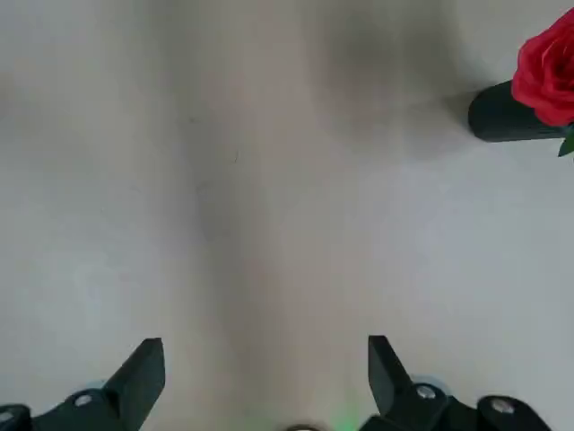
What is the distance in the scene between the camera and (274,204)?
0.62 metres

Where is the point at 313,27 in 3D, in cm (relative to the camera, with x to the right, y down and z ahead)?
(4.2, -31.3, 57.0)

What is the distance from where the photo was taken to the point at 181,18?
566 millimetres

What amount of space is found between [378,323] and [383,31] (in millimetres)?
520

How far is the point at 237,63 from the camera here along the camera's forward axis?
579 mm

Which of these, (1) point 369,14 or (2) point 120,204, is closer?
(1) point 369,14

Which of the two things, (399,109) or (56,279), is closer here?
(399,109)

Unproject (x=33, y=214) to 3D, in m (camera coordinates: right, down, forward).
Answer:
(-0.458, -0.005, 0.619)

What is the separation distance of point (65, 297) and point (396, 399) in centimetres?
71.4

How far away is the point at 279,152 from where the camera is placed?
605 millimetres

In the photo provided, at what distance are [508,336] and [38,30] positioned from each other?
3.287 feet

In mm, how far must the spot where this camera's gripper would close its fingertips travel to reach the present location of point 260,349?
554

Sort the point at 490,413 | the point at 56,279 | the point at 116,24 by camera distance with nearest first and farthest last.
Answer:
1. the point at 490,413
2. the point at 116,24
3. the point at 56,279

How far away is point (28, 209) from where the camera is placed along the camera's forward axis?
0.62 m

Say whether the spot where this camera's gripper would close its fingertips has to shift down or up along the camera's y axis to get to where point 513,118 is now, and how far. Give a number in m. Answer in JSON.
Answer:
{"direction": "up", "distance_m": 0.188}

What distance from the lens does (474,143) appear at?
1.990 ft

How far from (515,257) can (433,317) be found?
0.19m

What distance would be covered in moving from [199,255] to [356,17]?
1.605ft

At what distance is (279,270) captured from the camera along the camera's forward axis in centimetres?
64.2

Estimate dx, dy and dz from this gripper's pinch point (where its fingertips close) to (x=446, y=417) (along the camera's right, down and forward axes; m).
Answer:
(0.049, -0.003, -0.068)

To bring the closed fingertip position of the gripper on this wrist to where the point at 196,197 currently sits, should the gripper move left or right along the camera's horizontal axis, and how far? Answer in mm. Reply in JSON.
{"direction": "left", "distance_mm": 154}

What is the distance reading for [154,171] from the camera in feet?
2.00

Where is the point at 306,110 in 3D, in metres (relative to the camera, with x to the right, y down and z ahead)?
(0.031, -0.181, 0.594)

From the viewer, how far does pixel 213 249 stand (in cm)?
63.4

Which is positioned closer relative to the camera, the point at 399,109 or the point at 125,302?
the point at 399,109

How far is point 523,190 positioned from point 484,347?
30.8 centimetres

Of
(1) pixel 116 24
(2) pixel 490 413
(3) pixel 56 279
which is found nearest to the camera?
(2) pixel 490 413
